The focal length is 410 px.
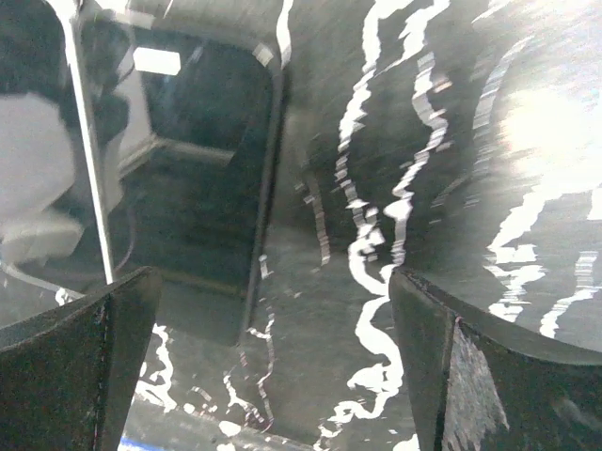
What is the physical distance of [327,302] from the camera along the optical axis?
0.180 m

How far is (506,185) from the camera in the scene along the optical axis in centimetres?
13.4

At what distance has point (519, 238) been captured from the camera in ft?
0.469

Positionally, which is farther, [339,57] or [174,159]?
[174,159]

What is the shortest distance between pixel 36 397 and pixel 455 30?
134 mm

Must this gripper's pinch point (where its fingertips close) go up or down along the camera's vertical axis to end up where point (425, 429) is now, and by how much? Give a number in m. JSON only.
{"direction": "down", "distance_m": 0.037}

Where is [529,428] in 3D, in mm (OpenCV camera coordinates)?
(36, 32, 64)

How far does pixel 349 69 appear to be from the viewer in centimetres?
12.7

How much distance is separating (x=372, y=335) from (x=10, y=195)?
7.04 inches

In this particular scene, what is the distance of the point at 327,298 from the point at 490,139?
91 millimetres

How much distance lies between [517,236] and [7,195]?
217 millimetres

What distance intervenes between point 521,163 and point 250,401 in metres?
0.191

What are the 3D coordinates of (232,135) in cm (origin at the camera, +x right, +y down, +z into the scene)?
(-2.5, -3.2, 14.6)

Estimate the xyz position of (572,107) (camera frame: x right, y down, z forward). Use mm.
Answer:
(78, -34, 118)

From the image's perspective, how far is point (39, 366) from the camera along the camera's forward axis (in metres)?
0.077

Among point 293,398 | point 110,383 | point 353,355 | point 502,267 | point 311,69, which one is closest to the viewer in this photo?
point 110,383

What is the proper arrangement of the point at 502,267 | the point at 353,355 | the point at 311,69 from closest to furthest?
the point at 311,69 < the point at 502,267 < the point at 353,355

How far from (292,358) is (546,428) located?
15.6 cm

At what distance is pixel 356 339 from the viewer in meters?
0.189

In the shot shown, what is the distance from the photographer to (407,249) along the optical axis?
0.513 feet

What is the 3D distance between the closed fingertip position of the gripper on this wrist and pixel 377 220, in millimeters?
44

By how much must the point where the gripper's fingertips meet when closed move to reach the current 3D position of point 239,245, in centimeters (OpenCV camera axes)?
(-1.6, -1.1, 2.4)

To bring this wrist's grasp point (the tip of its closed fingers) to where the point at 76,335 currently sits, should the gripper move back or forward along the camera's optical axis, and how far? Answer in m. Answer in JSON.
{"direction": "back", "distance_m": 0.059}

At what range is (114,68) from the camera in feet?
0.464

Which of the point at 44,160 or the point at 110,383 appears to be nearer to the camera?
the point at 110,383

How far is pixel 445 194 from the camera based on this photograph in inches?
5.55

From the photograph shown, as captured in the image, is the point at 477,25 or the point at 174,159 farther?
the point at 174,159
